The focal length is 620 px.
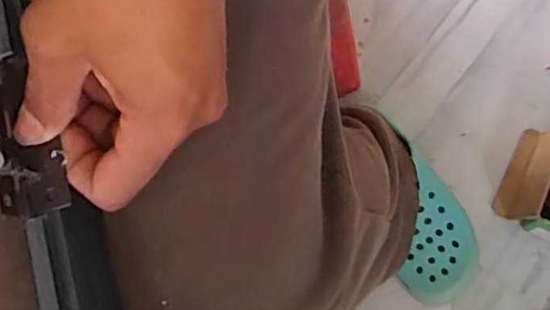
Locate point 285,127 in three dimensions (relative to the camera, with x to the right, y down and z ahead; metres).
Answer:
(0.006, -0.014, 0.303)

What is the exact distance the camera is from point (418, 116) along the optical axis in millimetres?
769

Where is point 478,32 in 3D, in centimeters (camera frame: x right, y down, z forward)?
(27.0, -16.2, 78.4)

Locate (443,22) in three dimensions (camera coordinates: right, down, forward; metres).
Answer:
(0.224, -0.175, 0.788)

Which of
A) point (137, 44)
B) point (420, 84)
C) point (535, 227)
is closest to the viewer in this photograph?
point (137, 44)

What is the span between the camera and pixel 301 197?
1.023 feet

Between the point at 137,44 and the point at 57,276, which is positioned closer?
the point at 137,44

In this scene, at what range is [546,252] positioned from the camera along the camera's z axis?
0.715 metres

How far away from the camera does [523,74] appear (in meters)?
0.775

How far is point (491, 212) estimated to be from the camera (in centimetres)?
74.3

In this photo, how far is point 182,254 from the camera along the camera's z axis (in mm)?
292

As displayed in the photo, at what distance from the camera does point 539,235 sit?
727mm

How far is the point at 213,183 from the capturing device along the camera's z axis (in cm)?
28.8

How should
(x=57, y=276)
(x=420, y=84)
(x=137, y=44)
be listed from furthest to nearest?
1. (x=420, y=84)
2. (x=57, y=276)
3. (x=137, y=44)

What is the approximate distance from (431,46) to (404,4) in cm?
7.2

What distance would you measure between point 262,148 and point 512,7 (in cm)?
61.7

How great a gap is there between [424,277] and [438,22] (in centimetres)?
33.1

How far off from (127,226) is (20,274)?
4.6 centimetres

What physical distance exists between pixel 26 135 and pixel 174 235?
0.249 feet

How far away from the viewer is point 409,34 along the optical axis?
792 millimetres

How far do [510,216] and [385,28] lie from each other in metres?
0.294

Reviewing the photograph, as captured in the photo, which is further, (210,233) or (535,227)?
(535,227)
